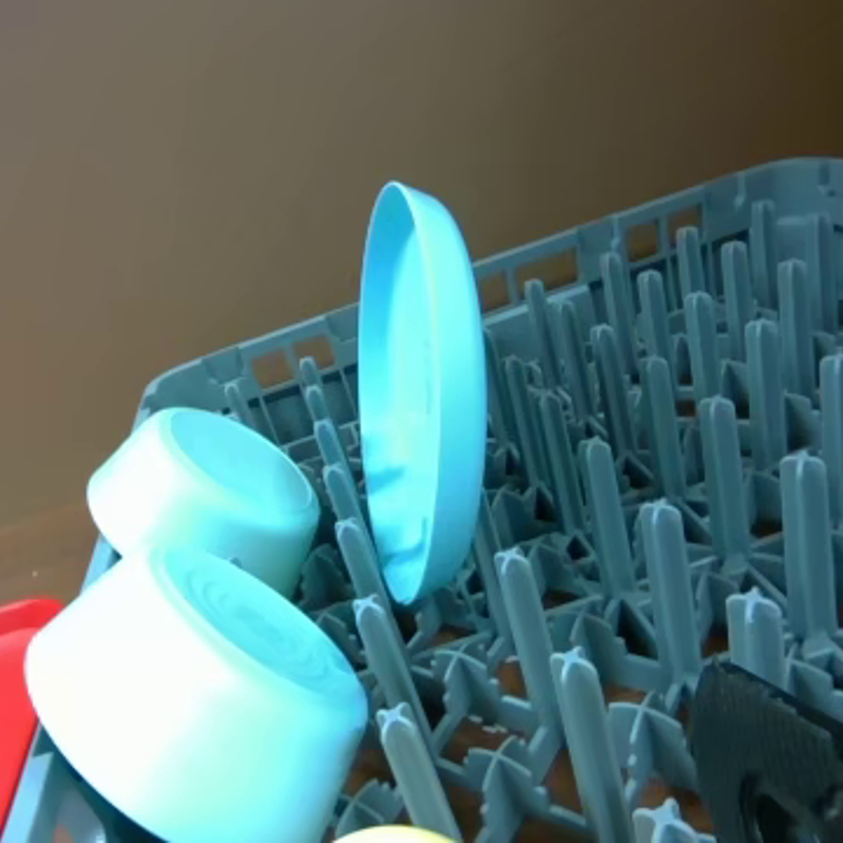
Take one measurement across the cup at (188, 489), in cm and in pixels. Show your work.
Real size ≈ 10.7 cm
Edge pixels: (101, 468), (317, 522)
Size in pixels = sqrt((317 - 101)^2 + (522 - 468)^2) = 223 px
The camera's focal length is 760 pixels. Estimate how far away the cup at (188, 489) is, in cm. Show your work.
Depth = focal length * real size / size in pixels = 760 * 10.7 / 223 = 36.5 cm
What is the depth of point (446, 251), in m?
0.273
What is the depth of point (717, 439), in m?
0.307
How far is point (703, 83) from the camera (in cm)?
55.5
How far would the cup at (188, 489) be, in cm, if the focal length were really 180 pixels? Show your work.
Depth = focal length * real size / size in pixels = 180 * 10.7 / 223 = 8.6 cm
